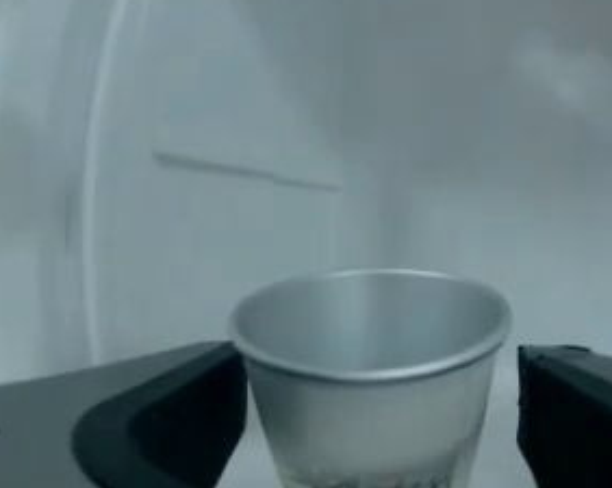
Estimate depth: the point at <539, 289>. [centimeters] I'd estimate 20 cm.
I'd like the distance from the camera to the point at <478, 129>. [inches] Looks like 8 in.
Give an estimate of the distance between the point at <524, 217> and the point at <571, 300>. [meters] Straight line: 0.07 m.
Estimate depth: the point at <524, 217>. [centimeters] 20 cm, roughly.
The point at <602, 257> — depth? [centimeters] 17 cm from the camera.
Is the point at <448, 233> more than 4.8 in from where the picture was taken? yes
